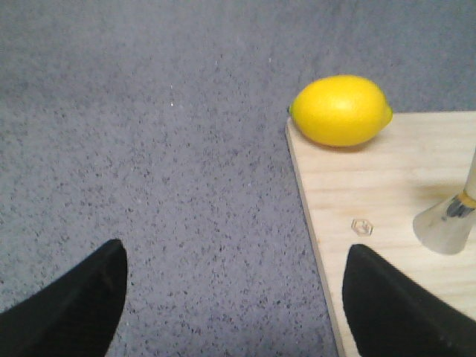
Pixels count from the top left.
**Question:** Measuring horizontal pixel position from the image's left edge, is the yellow lemon nearer to that edge than the jigger?
(A) no
(B) yes
**Answer:** B

**Question:** Would the jigger get closer to the centre if the camera's view shifted left?
(A) yes
(B) no
**Answer:** B

**Question:** Would cropping away the left half of the photo leave the yellow lemon in it?
(A) yes
(B) no
**Answer:** A

